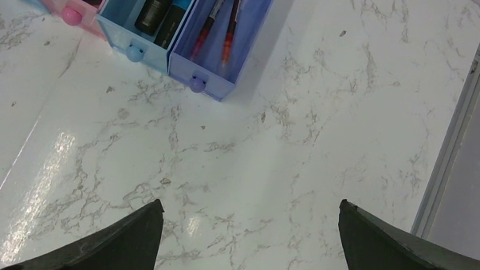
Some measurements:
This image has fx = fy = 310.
**Along the approach direction, how far must the gripper still advance to reach the white label at 220,0? A rough figure will do.**
Approx. 338 millimeters

**quick check: the pink bin at 76,13 left or right of the tool tip**
Left

**fingertips to the pink bin at 76,13, forward component along the tool axis only? A rough figure will do.**
Approx. 253 millimeters

**Which way is the white label at 220,0 from the gripper, left or right?**
Left

